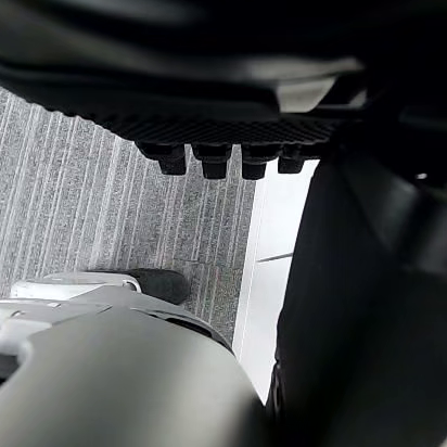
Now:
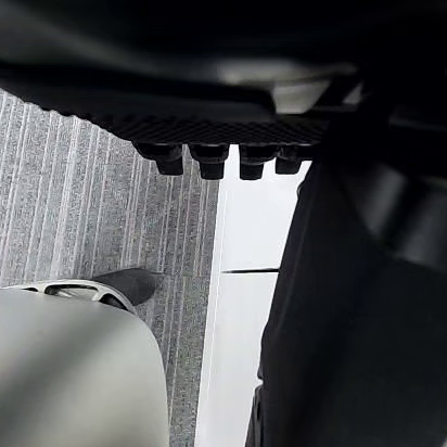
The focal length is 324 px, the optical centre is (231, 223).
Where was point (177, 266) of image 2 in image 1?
[211, 255]
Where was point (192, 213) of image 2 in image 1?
[228, 204]
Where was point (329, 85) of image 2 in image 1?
on the gripper
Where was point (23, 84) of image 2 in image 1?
on the gripper
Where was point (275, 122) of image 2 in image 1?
on the gripper
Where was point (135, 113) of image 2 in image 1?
on the gripper
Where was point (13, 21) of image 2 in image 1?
on the gripper
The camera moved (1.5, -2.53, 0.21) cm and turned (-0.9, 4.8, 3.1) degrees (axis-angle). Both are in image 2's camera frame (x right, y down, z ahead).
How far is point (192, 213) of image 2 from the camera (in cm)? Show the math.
In image 1: (228, 204)
Lens distortion: small
With the camera's turn undone = (228, 204) rotated by (0.9, -4.8, -3.1) degrees = (200, 200)
Disparity in y = 200 - 213 = -13 px
Pixels from centre = 200 - 223 = -23 px
Depth = (focal length * move down - pixels from centre * move ahead) / disparity = (324 * (-2.53) - (-23) * 0.21) / (-13) = (-819.72 - (-4.83)) / (-13) = -814.89 / (-13) = 62.7 cm
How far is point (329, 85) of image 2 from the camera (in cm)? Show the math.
In image 1: it moves with the camera, so can't triangulate
Depth by eye ~ 5.2 cm
